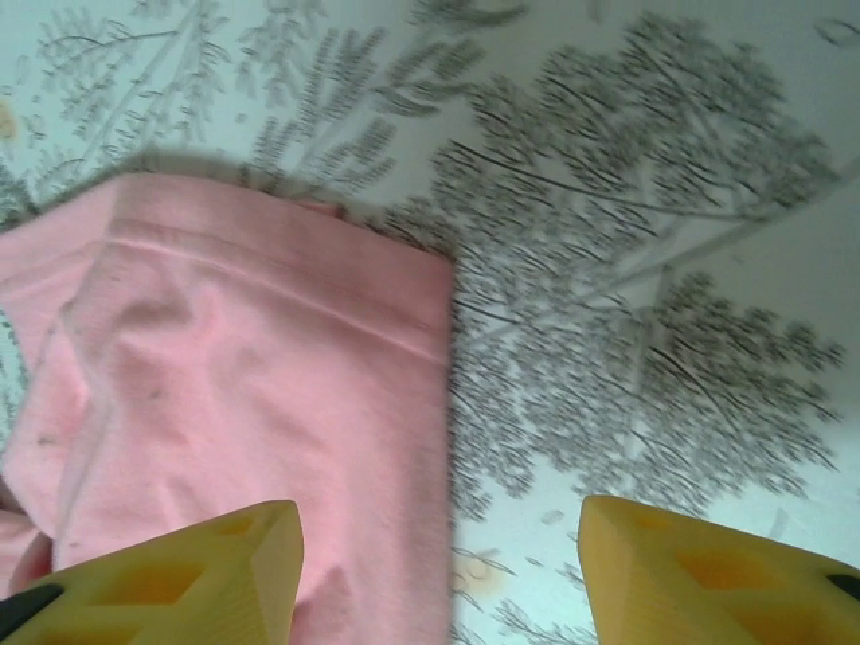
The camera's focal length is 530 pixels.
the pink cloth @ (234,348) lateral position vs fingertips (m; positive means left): 0.056
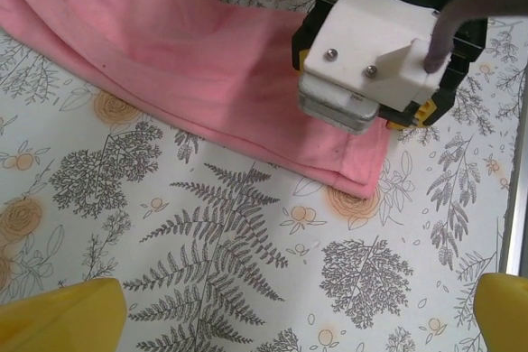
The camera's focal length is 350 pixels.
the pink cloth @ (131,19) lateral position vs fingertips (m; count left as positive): 0.143
